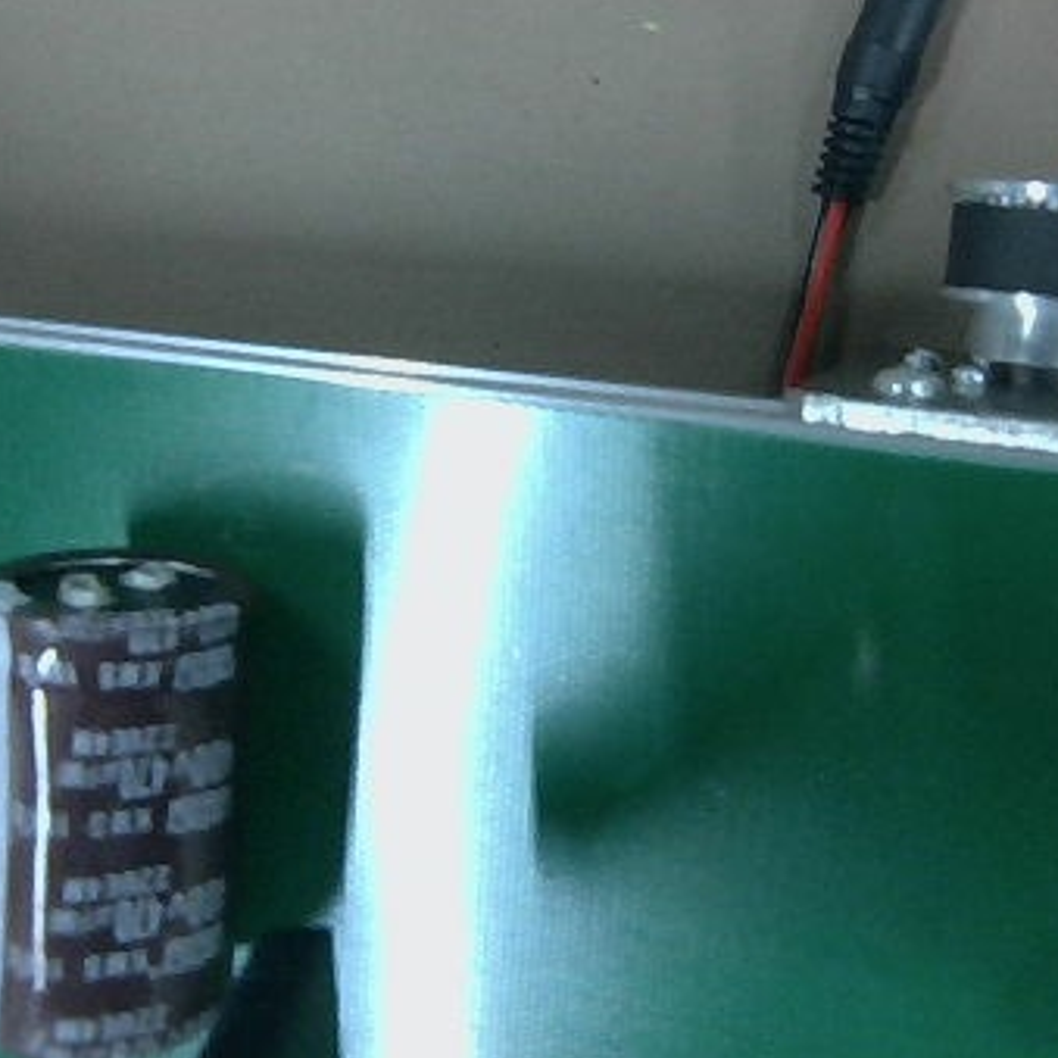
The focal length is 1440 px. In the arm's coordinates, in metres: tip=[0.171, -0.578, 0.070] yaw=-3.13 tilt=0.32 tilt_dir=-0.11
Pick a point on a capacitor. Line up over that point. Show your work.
Capacitor: at (104, 653)
Where the gripper would land: (726, 948)
Error right in the image ≈ -0.066 m
Error up in the image ≈ 0.035 m
Image right, in the arm's axes = (cos(yaw), sin(yaw)) = (cos(-3.13), sin(-3.13)) = (-1.000, -0.012)
Image up, in the arm's axes = (-sin(yaw), cos(yaw)) = (0.012, -1.000)
Move = error right * image right + error up * image up = -0.066 * (-1.000, -0.012) + 0.035 * (0.012, -1.000) = (0.066, -0.034) m
New position = tip + move = (0.171, -0.578) + (0.066, -0.034) = (0.237, -0.612) m
Distance to move = sqrt(0.066^2 + (-0.034)^2) = 0.074 m
Lined up to begin with (within 0.02 m)? 0.074 >= 0.02, so no
